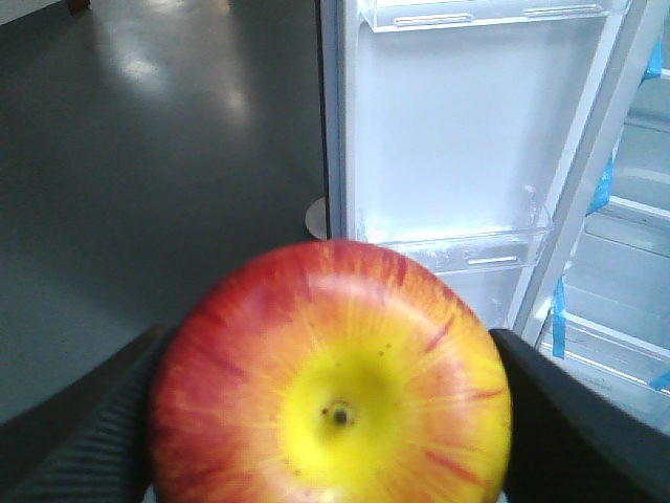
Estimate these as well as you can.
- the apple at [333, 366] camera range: 0.093 m
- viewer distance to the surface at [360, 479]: 0.086 m
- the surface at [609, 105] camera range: 0.710 m
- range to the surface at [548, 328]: 1.129 m
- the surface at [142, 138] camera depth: 2.405 m
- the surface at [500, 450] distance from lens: 0.096 m
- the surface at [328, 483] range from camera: 0.085 m
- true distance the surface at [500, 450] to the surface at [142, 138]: 2.517 m
